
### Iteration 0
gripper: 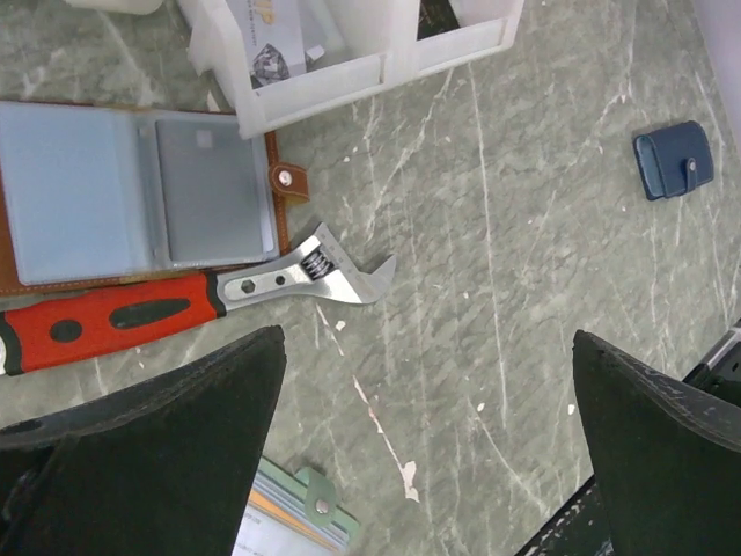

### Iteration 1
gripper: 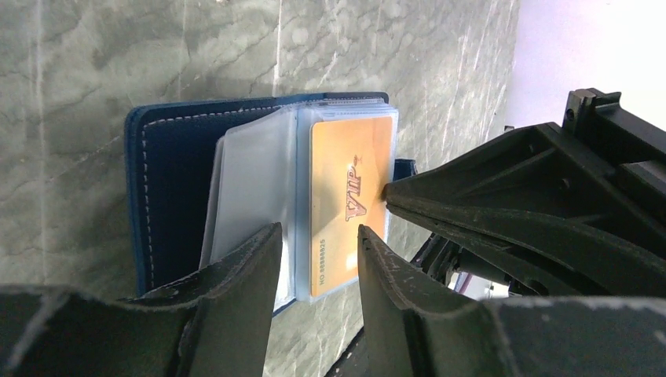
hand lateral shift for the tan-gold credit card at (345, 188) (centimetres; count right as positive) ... +1.2

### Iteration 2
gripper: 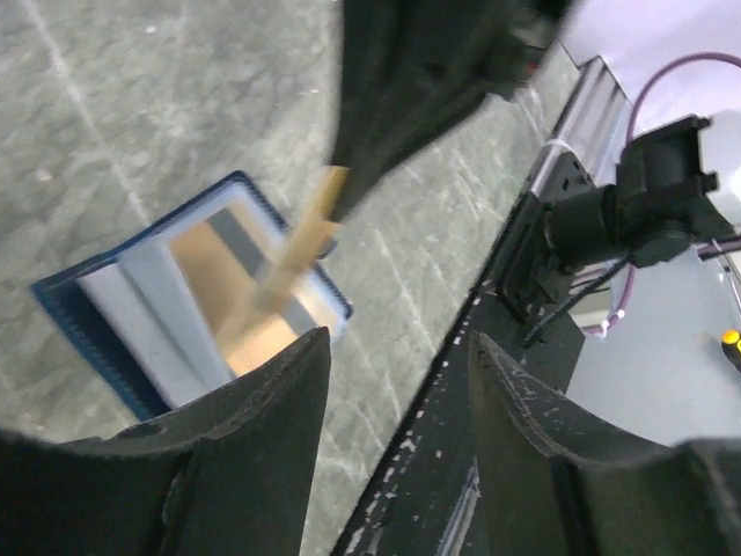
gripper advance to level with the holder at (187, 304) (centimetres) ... 6.0
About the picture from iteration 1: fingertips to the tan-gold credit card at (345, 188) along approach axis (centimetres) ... 2.3
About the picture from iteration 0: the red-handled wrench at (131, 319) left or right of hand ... left
